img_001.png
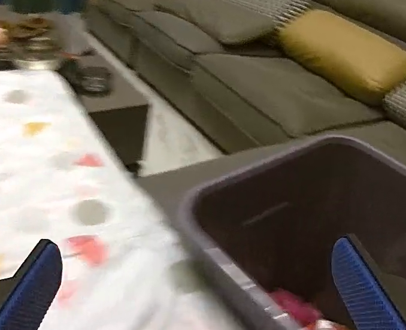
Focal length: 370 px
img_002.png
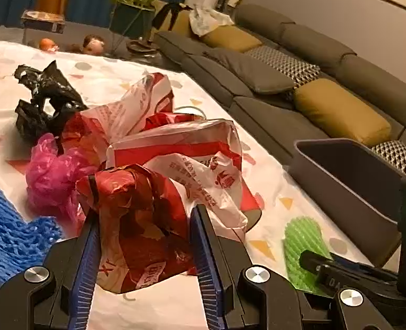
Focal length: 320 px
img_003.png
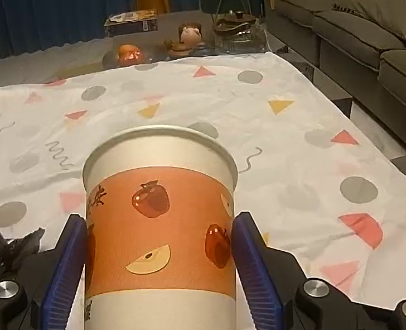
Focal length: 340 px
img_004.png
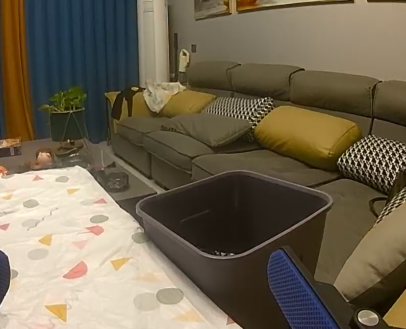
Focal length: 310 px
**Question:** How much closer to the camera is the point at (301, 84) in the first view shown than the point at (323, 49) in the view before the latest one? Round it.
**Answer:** 1ft

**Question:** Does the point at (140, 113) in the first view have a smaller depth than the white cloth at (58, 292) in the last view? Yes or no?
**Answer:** no

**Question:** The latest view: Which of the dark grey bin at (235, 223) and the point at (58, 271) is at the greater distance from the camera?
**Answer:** the dark grey bin at (235, 223)

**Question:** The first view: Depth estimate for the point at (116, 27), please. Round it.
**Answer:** 7ft

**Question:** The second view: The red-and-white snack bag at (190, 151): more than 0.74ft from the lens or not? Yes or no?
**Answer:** no

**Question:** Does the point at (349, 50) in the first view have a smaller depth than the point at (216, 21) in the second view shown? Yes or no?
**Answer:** yes

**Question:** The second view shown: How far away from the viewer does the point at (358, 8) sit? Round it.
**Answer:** 7ft

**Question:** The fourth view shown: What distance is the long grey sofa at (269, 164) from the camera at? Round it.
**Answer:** 6ft

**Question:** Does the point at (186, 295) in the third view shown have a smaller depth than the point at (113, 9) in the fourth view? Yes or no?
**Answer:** yes

